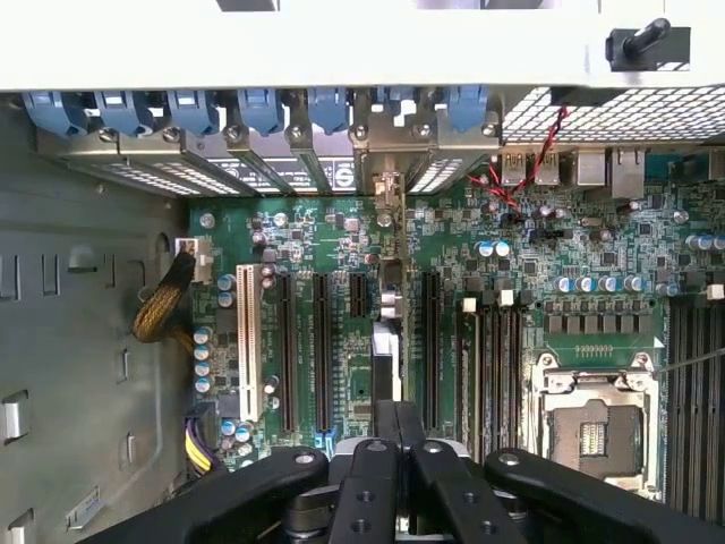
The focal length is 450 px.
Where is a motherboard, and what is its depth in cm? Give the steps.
Pixel: (522, 322)
Edge pixels: (195, 327), (672, 327)
Apparent span = 672 - 195 = 477 px
Physical span ≈ 27.4 cm
Depth = focal length × physical span / apparent span = 450 × 27.4 / 477 = 25.8 cm
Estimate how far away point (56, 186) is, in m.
0.152
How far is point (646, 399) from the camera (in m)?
0.256
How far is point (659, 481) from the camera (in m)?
0.260
